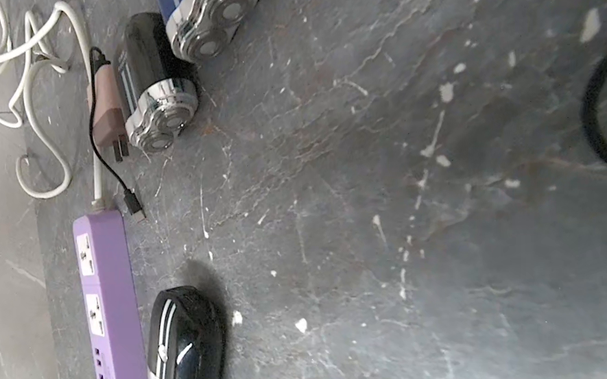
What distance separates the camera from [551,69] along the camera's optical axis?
158mm

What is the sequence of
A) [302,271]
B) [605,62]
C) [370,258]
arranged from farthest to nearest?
[302,271]
[370,258]
[605,62]

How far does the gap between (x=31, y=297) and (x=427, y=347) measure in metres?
0.69

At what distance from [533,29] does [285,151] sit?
4.07 inches

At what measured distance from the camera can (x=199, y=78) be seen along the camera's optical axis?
276 millimetres

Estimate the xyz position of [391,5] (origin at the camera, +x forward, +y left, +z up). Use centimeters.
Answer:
(19.0, -2.8, 6.1)

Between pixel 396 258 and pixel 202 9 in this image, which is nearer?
pixel 396 258

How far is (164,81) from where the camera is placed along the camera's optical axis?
0.836ft

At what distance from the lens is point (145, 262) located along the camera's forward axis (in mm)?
348

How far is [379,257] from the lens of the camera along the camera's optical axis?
19.9 cm

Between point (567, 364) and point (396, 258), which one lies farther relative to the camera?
point (396, 258)

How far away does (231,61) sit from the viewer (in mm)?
255

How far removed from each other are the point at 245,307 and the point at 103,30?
25.2 centimetres

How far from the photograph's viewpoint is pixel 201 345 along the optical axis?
26.1 centimetres

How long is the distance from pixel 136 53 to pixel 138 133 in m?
0.04

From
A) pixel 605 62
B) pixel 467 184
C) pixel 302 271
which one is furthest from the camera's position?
pixel 302 271

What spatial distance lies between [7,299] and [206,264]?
1.800 feet

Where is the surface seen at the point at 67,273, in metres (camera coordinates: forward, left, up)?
(0.513, 0.289, -0.096)

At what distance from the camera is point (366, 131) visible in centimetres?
20.0

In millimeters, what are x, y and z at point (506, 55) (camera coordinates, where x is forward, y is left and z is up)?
(166, -56, 36)

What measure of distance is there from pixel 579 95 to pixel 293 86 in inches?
4.18

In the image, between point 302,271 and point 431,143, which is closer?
point 431,143

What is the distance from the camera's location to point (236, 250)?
0.869ft
